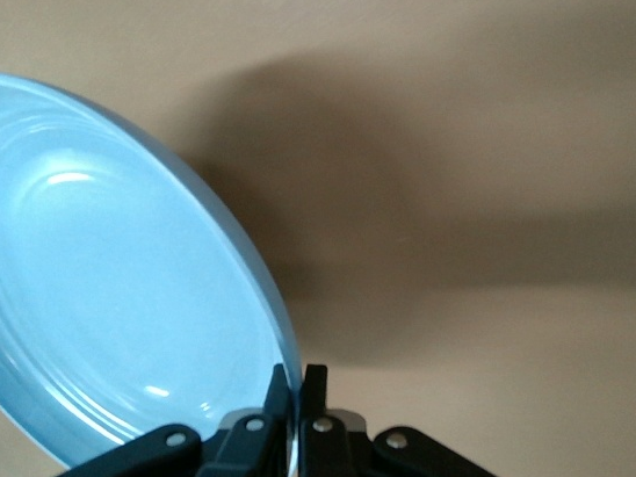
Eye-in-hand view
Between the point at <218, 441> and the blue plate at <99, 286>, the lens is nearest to the point at <218, 441>.
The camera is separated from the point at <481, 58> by 20.4 centimeters.
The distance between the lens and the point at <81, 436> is 23.4 centimeters.
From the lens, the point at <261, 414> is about 12.3 centimeters away.
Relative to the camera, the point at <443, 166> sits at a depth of 23.4 centimeters.
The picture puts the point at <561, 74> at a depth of 19.5 centimeters.
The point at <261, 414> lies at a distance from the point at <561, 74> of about 18.8 centimeters.
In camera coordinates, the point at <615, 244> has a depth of 21.9 centimeters.
